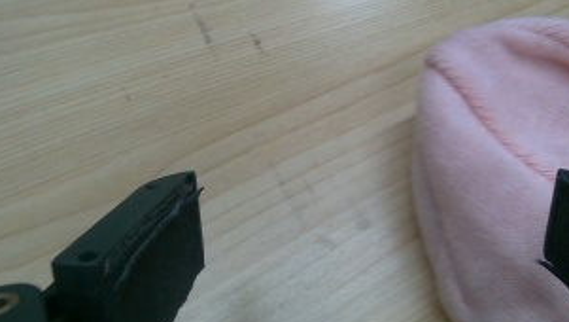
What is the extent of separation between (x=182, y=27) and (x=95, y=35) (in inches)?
1.58

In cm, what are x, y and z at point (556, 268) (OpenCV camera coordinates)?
(6.2, 2.5, 8.7)

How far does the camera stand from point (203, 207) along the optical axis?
162 mm

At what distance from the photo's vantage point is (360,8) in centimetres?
21.2

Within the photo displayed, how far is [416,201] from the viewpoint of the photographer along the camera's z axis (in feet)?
0.509

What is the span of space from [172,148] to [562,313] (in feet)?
0.496

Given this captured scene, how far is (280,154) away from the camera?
0.172 meters

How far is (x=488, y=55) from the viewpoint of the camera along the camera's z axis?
148 mm

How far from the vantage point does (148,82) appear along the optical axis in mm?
191

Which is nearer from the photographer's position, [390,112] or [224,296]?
[224,296]

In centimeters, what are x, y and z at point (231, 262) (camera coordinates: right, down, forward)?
(-1.9, 3.7, 15.1)

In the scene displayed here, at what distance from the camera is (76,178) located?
0.169m

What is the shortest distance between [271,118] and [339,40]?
56 millimetres

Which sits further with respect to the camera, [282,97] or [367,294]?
[282,97]

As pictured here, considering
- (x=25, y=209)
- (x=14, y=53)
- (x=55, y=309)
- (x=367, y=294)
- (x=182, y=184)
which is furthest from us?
(x=14, y=53)

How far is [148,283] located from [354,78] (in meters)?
0.141

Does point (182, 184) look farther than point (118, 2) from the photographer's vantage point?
No

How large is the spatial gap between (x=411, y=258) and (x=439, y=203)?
24 millimetres

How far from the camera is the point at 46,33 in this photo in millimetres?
207

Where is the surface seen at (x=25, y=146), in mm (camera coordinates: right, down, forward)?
(-103, -6, 177)

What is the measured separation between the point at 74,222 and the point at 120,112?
0.163ft

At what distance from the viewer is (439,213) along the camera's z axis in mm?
143

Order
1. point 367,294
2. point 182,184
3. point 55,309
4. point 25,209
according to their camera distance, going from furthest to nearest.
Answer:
point 25,209, point 367,294, point 182,184, point 55,309
